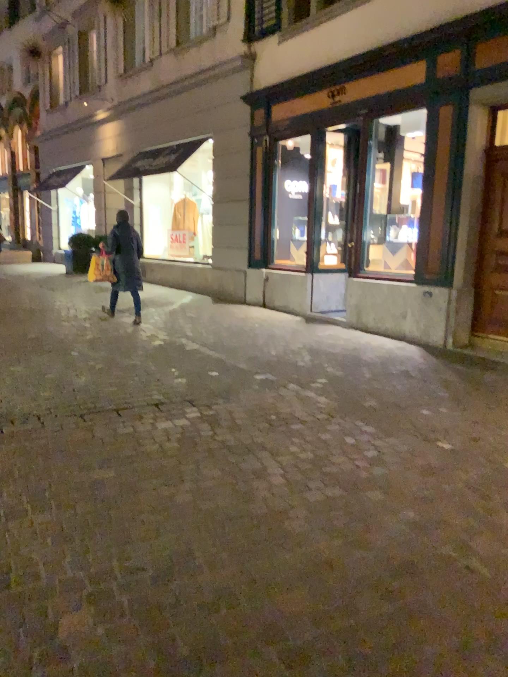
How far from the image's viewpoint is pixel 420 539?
244cm

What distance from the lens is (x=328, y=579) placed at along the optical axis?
6.95 feet

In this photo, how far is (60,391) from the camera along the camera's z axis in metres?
4.32

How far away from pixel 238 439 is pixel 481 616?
1.80 meters

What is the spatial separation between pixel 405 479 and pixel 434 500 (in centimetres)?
24

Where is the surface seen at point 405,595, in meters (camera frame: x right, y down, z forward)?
(0.56, 0.97, 2.05)

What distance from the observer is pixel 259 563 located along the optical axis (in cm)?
220

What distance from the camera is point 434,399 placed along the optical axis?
451cm

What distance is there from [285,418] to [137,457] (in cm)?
118

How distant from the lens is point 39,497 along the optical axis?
268cm

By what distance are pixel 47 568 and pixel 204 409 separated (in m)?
1.94

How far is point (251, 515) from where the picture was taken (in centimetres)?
256

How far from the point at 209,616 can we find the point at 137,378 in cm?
297

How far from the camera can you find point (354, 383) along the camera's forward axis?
193 inches

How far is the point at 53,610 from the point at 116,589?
0.22 meters

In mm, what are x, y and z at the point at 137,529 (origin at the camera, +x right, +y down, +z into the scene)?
(-496, 852, 2410)

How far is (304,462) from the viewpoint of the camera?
10.5 ft

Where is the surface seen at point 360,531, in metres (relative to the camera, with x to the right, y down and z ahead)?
(0.47, 0.88, 2.47)
